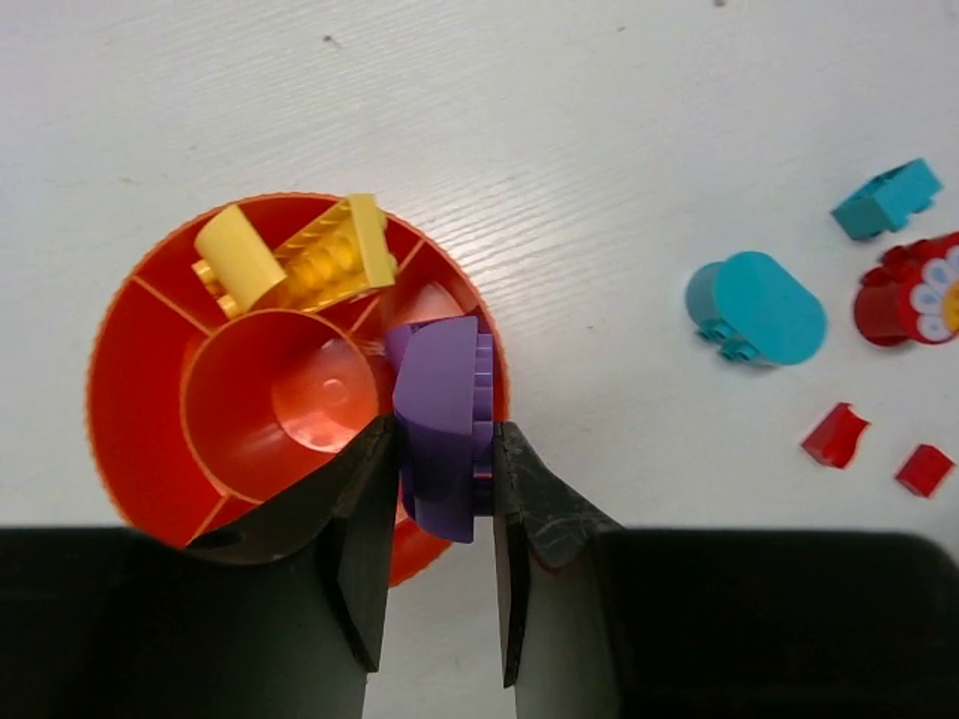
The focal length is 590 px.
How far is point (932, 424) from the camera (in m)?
0.316
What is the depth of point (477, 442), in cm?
13.9
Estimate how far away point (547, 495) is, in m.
0.094
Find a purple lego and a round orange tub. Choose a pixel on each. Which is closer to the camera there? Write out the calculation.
Purple lego: pixel (441, 358), depth ≈ 14.9 cm
Round orange tub: pixel (212, 411), depth ≈ 19.6 cm
Compare the depths: 14.9 < 19.6
Closer to the camera: purple lego
